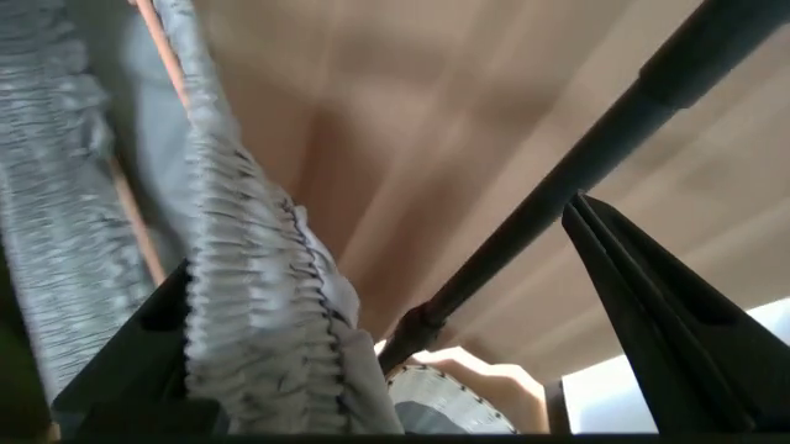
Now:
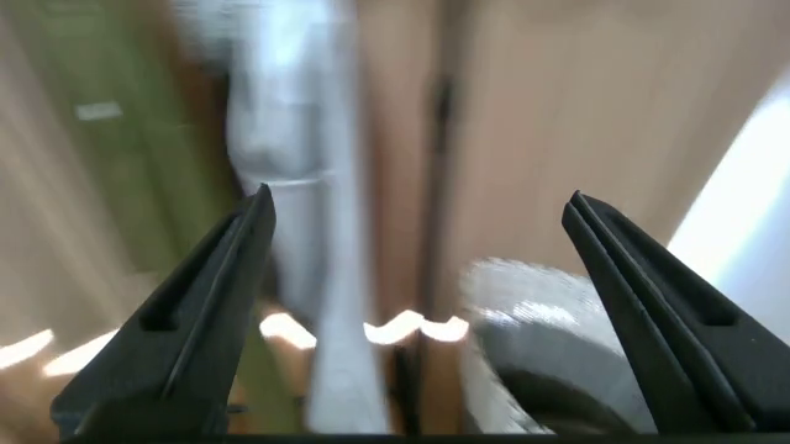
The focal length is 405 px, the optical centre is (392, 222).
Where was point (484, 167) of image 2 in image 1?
[451, 253]
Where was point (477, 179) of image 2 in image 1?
[439, 260]
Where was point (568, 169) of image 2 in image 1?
[534, 275]
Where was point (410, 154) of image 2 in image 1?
[376, 225]
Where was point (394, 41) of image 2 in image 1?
[395, 129]
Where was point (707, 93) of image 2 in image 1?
[698, 264]
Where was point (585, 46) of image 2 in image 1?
[605, 192]
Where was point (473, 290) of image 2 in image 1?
[394, 378]
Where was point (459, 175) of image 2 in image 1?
[422, 253]
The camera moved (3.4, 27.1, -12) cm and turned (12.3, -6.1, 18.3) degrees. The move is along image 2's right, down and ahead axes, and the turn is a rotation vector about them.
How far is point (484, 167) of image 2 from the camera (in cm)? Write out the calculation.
In image 1: (451, 253)
Lens distortion: small
Corrected for the turn = (451, 253) rotated by (-12.3, 6.1, -18.3) degrees = (520, 315)
Parallax in y = 315 - 167 = 148 px
Pixels from centre = 315 - 222 = 93 px
Depth = (focal length * move down - pixels from centre * move ahead) / parallax = (405 * 27.1 - 93 * (-12)) / 148 = (10975.5 - (-1116)) / 148 = 12091.5 / 148 = 81.7 cm
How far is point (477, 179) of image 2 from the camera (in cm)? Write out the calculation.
In image 1: (439, 260)
Lens distortion: small
Corrected for the turn = (439, 260) rotated by (-12.3, 6.1, -18.3) degrees = (510, 326)
Parallax in y = 326 - 179 = 147 px
Pixels from centre = 326 - 222 = 104 px
Depth = (focal length * move down - pixels from centre * move ahead) / parallax = (405 * 27.1 - 104 * (-12)) / 147 = (10975.5 - (-1248)) / 147 = 12223.5 / 147 = 83.2 cm
